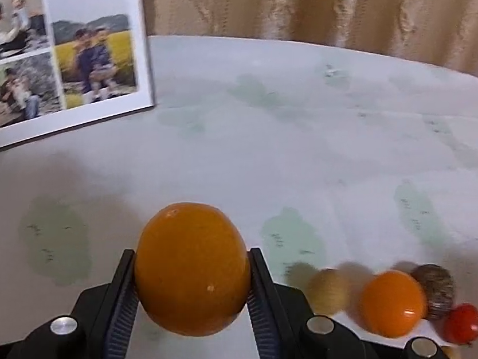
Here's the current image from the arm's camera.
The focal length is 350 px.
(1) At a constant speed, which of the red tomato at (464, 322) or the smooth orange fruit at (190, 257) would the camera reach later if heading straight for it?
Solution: the red tomato
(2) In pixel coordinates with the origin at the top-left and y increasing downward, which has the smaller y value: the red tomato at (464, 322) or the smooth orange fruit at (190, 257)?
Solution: the smooth orange fruit
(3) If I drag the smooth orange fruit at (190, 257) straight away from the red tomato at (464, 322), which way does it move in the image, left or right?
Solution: left
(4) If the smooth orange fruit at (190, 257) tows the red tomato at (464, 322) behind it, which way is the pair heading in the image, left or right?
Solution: left
